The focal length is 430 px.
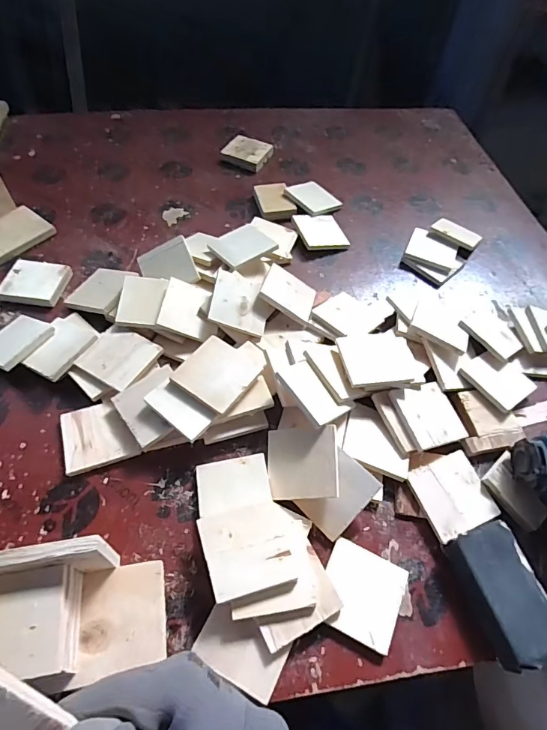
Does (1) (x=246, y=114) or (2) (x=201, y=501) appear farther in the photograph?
(1) (x=246, y=114)

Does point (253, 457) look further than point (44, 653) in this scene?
Yes

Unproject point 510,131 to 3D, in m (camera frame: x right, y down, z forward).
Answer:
(0.876, -0.862, 1.603)

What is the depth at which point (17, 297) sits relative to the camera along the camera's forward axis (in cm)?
69.5

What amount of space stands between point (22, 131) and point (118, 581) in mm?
993

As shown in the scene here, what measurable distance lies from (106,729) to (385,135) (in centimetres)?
117.5

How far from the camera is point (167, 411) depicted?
1.823 ft

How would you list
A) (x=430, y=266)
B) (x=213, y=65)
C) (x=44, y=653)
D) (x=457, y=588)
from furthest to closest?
(x=213, y=65), (x=430, y=266), (x=457, y=588), (x=44, y=653)

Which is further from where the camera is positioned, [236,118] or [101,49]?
[101,49]

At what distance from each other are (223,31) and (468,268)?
4.902 feet

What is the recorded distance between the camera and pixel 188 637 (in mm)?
458

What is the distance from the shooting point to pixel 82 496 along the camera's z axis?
0.53 meters

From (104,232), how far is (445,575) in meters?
0.77

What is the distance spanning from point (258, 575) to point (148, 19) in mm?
1878

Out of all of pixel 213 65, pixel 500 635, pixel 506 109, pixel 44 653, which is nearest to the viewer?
pixel 44 653

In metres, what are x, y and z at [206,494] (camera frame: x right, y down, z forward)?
(-0.082, 0.158, 0.532)

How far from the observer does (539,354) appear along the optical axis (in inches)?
26.67

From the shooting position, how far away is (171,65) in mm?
1670

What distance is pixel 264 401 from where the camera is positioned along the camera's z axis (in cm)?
58.2

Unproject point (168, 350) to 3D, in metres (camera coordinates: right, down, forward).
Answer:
(-0.157, -0.022, 0.653)

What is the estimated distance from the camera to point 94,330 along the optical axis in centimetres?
64.4

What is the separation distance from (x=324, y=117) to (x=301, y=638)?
1.13 meters

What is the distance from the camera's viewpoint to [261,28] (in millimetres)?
1670
